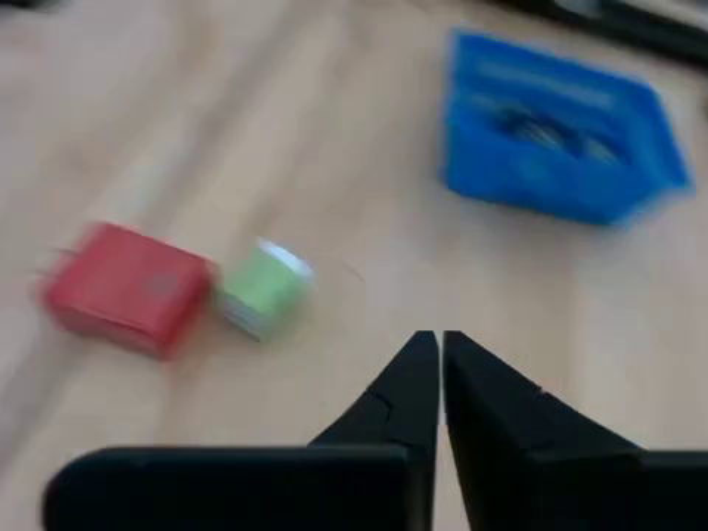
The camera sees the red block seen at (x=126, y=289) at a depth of 210 millimetres.
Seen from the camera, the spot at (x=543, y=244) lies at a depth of 301 millimetres.
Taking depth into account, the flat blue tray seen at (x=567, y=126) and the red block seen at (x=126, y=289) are 312 millimetres apart.
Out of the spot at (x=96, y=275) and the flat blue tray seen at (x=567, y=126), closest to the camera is the spot at (x=96, y=275).
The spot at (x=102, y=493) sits 36 millimetres from the camera.
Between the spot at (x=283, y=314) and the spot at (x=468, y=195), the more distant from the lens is the spot at (x=468, y=195).
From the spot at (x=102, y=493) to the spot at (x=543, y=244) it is 301 millimetres.
